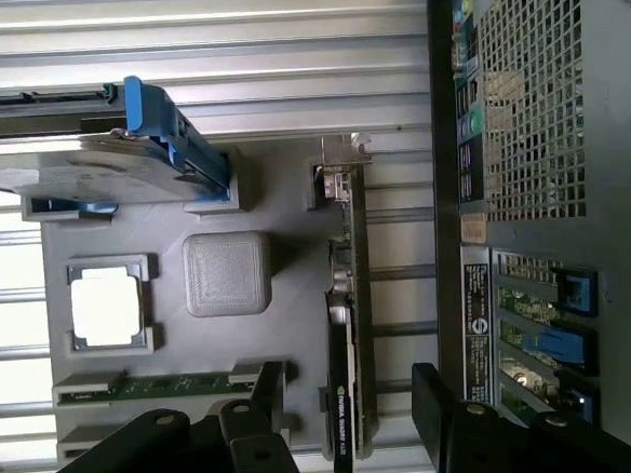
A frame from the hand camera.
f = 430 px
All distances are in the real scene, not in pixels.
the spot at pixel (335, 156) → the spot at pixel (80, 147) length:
9cm
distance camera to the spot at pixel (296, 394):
28cm
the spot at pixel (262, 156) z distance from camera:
28cm
